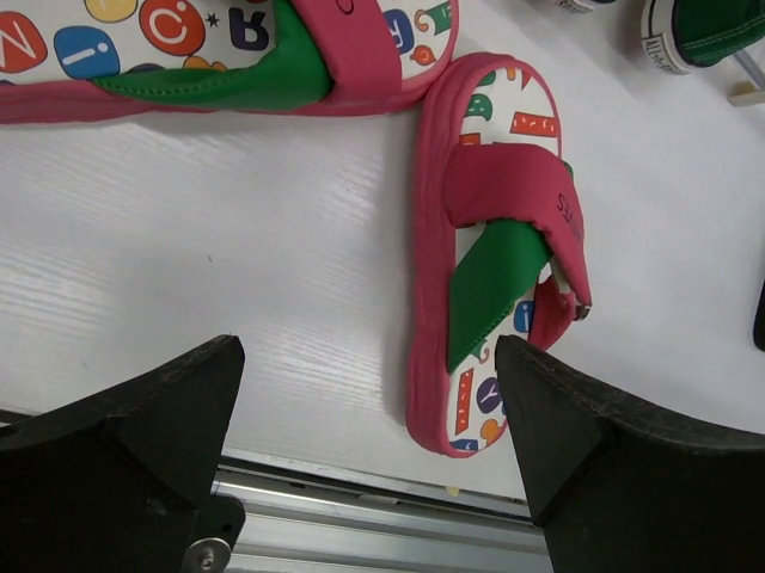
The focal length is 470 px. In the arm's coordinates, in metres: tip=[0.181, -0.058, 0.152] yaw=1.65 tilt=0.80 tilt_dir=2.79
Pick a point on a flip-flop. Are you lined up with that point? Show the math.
Flip-flop: pixel (490, 167)
Where the gripper would land if lowered straight down: (280, 280)
Offset right in the picture ≈ 0.095 m
Offset up in the picture ≈ 0.063 m
Picture right, in the arm's axes = (cos(yaw), sin(yaw)) = (cos(1.65), sin(1.65)) = (-0.079, 0.997)
Picture up, in the arm's axes = (-sin(yaw), cos(yaw)) = (-0.997, -0.079)
Move = offset right · picture right + offset up · picture up = 0.095 · (-0.079, 0.997) + 0.063 · (-0.997, -0.079) = (-0.070, 0.090) m
Target = tip + move = (0.181, -0.058) + (-0.070, 0.090) = (0.111, 0.032) m
Distance to move = √((-0.070)² + 0.090²) = 0.114 m
Lined up (within 0.02 m)? 0.114 ≥ 0.02, so no
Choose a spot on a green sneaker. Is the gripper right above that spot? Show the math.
Green sneaker: pixel (689, 35)
Where the gripper would land if lowered straight down: (280, 280)
Offset right in the picture ≈ 0.246 m
Offset up in the picture ≈ 0.148 m
Picture right, in the arm's axes = (cos(yaw), sin(yaw)) = (cos(1.65), sin(1.65)) = (-0.079, 0.997)
Picture up, in the arm's axes = (-sin(yaw), cos(yaw)) = (-0.997, -0.079)
Move = offset right · picture right + offset up · picture up = 0.246 · (-0.079, 0.997) + 0.148 · (-0.997, -0.079) = (-0.167, 0.234) m
Target = tip + move = (0.181, -0.058) + (-0.167, 0.234) = (0.014, 0.176) m
Distance to move = √((-0.167)² + 0.234²) = 0.287 m
Lined up (within 0.02 m)? 0.287 ≥ 0.02, so no
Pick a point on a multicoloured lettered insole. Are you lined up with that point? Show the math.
Multicoloured lettered insole: pixel (510, 110)
Where the gripper would land if lowered straight down: (280, 280)
Offset right in the picture ≈ 0.127 m
Offset up in the picture ≈ 0.097 m
Picture right, in the arm's axes = (cos(yaw), sin(yaw)) = (cos(1.65), sin(1.65)) = (-0.079, 0.997)
Picture up, in the arm's axes = (-sin(yaw), cos(yaw)) = (-0.997, -0.079)
Move = offset right · picture right + offset up · picture up = 0.127 · (-0.079, 0.997) + 0.097 · (-0.997, -0.079) = (-0.107, 0.119) m
Target = tip + move = (0.181, -0.058) + (-0.107, 0.119) = (0.074, 0.061) m
Distance to move = √((-0.107)² + 0.119²) = 0.160 m
Lined up (within 0.02 m)? 0.160 ≥ 0.02, so no
